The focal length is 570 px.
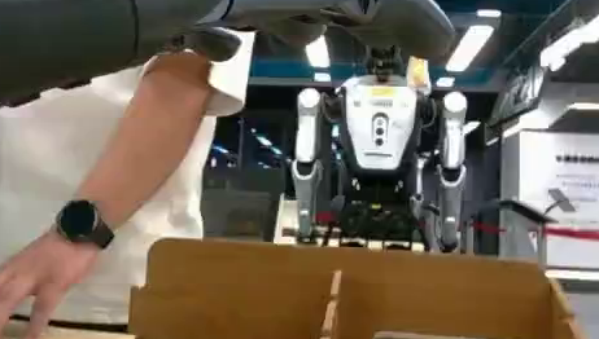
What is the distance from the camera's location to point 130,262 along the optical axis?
2.349ft

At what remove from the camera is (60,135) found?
70.7cm

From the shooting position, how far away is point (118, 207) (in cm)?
63.8

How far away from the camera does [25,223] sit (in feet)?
2.333

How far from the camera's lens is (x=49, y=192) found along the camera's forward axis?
71.1 cm

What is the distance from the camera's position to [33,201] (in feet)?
2.335
